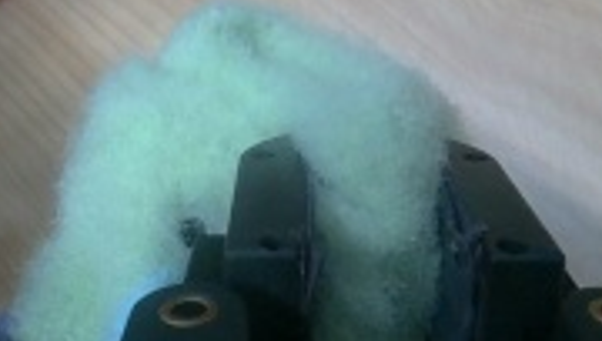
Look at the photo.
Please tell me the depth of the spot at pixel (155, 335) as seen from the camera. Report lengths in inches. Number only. 2.6
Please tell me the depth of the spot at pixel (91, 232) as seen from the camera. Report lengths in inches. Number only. 4.3
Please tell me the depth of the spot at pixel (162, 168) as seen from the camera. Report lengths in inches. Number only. 4.3
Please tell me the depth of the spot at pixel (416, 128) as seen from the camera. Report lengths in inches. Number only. 3.9
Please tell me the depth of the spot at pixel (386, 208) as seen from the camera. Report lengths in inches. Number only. 3.7
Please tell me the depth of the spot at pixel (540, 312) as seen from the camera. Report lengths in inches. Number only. 3.0
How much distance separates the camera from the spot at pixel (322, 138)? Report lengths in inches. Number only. 4.0
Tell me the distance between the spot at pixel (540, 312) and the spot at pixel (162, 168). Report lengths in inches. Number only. 2.3
